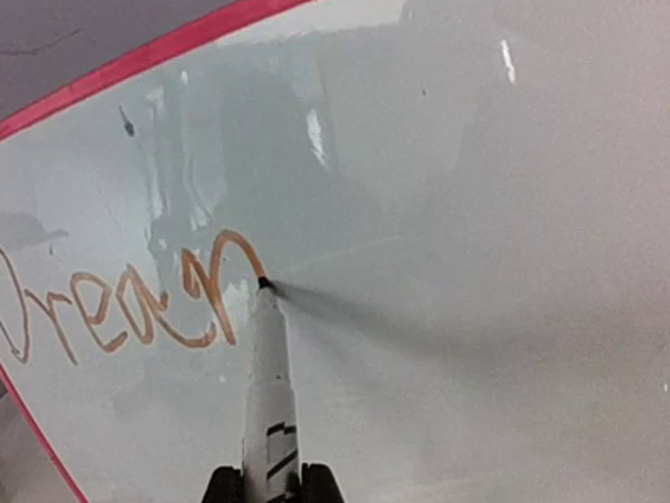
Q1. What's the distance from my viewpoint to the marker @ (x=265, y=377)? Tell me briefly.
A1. From the lens, the marker @ (x=265, y=377) is about 11.5 cm away.

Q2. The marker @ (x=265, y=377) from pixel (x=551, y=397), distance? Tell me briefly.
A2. distance from the marker @ (x=265, y=377) to pixel (x=551, y=397) is roughly 6.5 cm

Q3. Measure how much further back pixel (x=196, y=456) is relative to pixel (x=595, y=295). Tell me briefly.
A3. The additional distance from the camera to pixel (x=196, y=456), beyond pixel (x=595, y=295), is 7.9 cm.

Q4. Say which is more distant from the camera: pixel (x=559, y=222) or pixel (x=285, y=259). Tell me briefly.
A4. Between pixel (x=285, y=259) and pixel (x=559, y=222), the one that lies farther from the camera is pixel (x=285, y=259).

